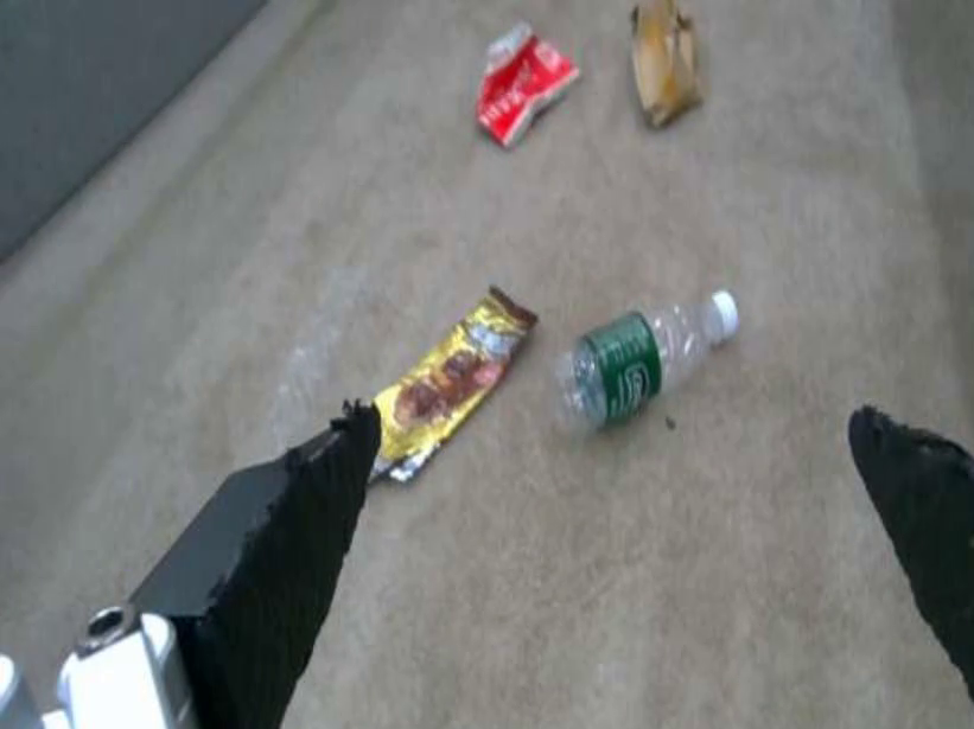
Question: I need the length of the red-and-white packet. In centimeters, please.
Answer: 14.6cm.

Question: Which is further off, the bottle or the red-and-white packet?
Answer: The red-and-white packet.

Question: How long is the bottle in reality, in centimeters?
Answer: 17.3cm.

